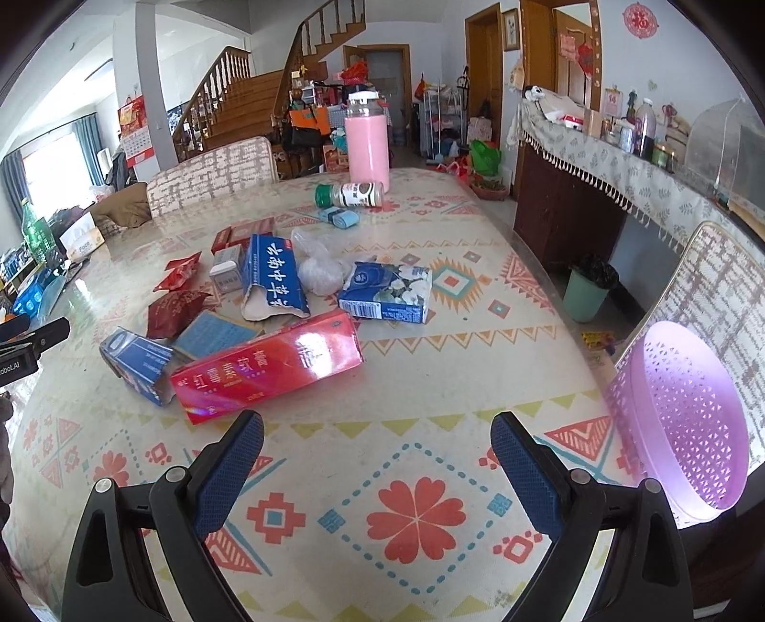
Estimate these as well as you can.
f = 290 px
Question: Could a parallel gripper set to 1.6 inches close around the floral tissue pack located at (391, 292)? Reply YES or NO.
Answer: NO

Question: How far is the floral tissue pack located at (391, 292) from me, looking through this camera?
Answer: About 23.5 centimeters from the camera.

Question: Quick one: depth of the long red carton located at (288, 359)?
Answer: Close to 18.6 centimeters.

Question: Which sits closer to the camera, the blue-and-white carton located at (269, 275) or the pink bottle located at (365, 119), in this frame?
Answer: The blue-and-white carton is nearer the lens.

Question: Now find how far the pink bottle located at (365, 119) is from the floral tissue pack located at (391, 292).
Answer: Around 32.2 centimeters.

